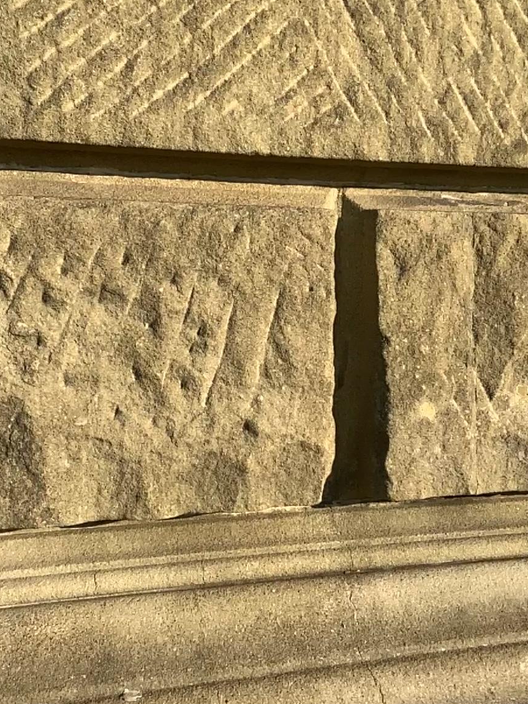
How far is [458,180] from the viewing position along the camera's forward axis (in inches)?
61.2

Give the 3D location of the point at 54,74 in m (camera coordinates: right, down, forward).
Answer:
(-0.27, -0.36, 1.25)

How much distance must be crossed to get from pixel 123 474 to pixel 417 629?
51 cm

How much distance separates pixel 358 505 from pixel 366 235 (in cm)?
43

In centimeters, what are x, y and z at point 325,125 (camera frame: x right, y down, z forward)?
(9, -32, 138)

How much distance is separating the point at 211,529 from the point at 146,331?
34 cm

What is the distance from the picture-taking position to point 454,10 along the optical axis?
4.68ft

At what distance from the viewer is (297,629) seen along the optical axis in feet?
4.68

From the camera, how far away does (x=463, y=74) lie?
1.44 m

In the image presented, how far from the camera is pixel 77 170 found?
1.34m

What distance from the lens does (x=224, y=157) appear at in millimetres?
1404

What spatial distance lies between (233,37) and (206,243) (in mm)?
283

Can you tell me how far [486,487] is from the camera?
152cm

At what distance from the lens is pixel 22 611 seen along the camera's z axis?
134 cm

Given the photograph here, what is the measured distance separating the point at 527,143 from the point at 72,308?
0.73 metres

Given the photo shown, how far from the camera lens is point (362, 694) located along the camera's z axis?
4.53ft

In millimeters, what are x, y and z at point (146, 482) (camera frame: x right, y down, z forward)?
(-161, 180, 1343)
